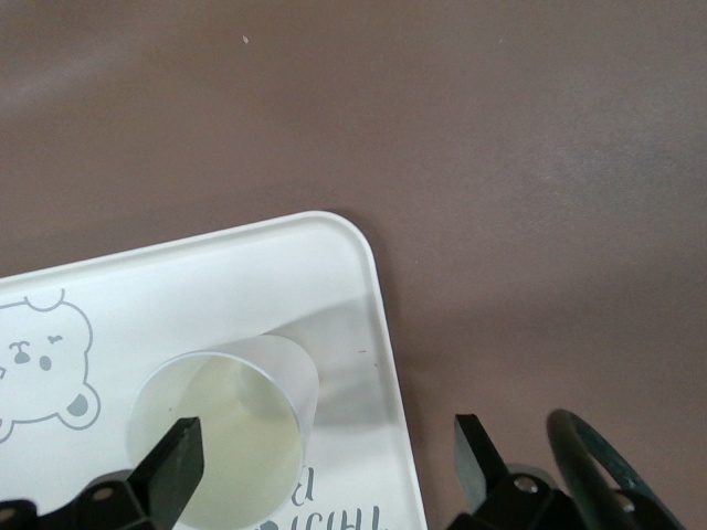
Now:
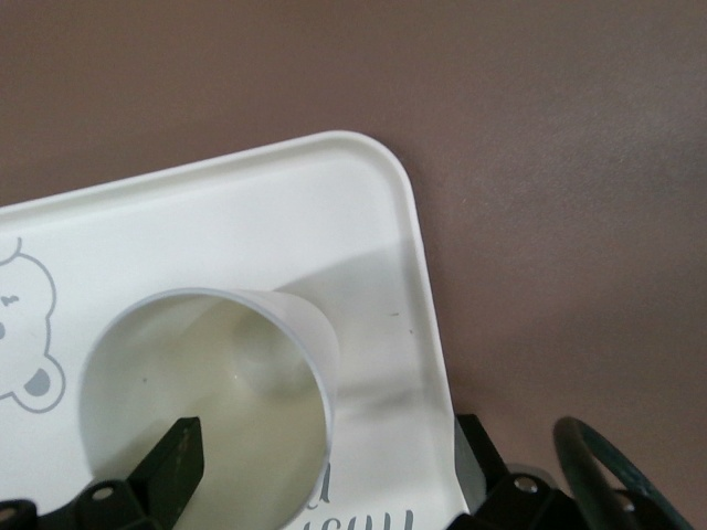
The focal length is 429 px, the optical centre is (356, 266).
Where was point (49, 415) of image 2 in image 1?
[87, 432]
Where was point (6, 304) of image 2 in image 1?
[52, 342]
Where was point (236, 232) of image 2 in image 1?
[237, 286]
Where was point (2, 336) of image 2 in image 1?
[49, 367]
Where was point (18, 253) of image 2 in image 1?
[61, 301]
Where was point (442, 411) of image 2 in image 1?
[400, 428]
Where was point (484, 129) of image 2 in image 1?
[431, 206]
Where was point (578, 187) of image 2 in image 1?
[505, 251]
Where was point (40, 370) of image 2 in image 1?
[79, 395]
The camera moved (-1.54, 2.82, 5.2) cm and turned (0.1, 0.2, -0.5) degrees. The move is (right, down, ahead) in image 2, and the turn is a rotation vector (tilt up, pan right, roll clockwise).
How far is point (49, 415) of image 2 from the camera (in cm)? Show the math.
Same point in image 1: (87, 432)
Lens distortion: small
Corrected for the turn = (87, 432) rotated by (-0.1, -0.2, 0.5) degrees = (83, 431)
Shift in x = 83 − 49 = 34 px
Pixels from centre = 83 − 356 = -273 px
Depth = (focal length × move right − pixels from centre × move ahead) / shift = (429 × (-1.54) − (-273) × 5.2) / 34 = (-660.66 − (-1419.6)) / 34 = 758.94 / 34 = 22.3 cm
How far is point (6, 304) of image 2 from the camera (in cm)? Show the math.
Same point in image 1: (52, 342)
Lens distortion: small
Corrected for the turn = (52, 342) rotated by (-0.1, -0.2, 0.5) degrees = (49, 340)
Shift in x = 49 − 6 = 43 px
Pixels from centre = 49 − 356 = -307 px
Depth = (focal length × move right − pixels from centre × move ahead) / shift = (429 × (-1.54) − (-307) × 5.2) / 43 = (-660.66 − (-1596.4)) / 43 = 935.74 / 43 = 21.8 cm
